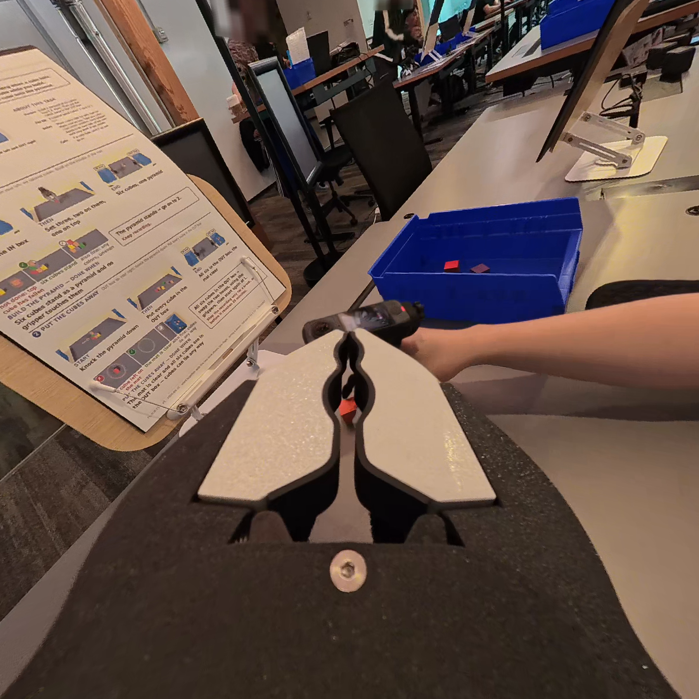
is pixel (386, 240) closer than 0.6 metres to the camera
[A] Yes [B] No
B
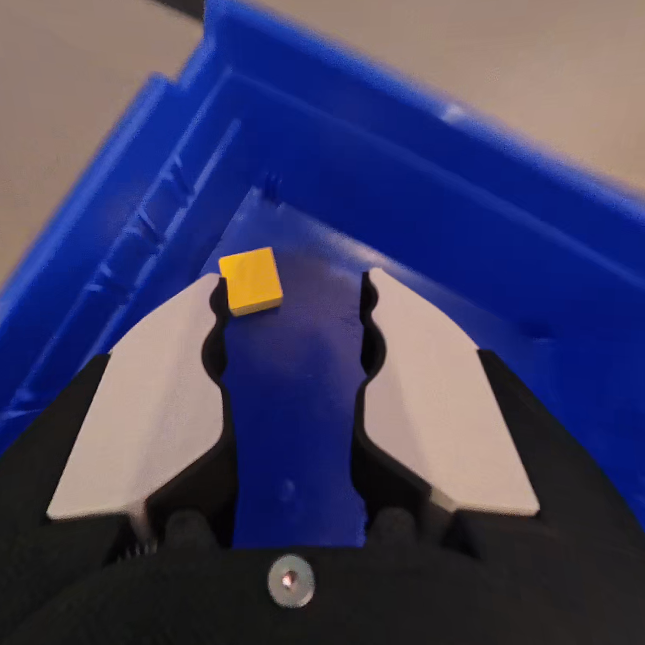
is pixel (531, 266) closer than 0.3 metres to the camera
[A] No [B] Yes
B
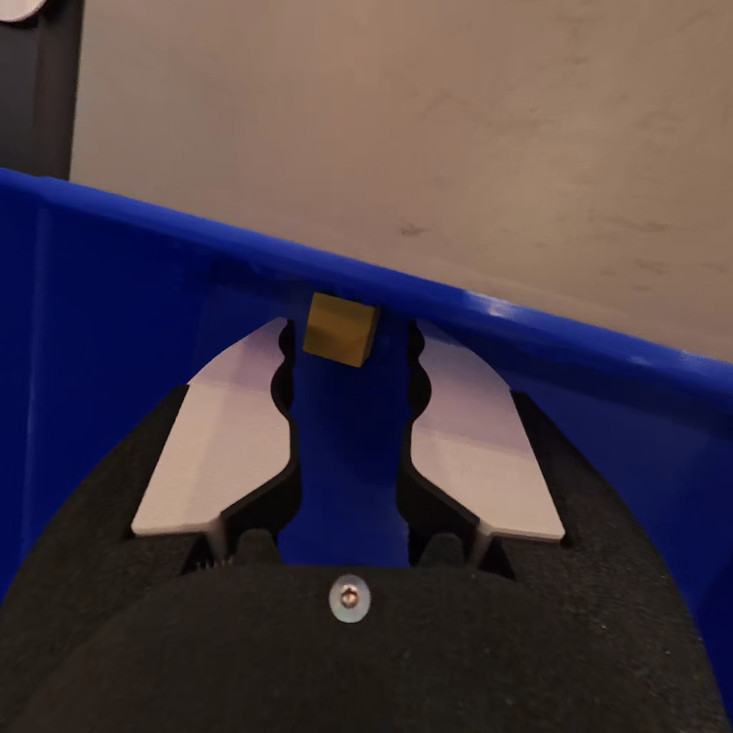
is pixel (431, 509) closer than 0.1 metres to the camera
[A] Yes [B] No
A
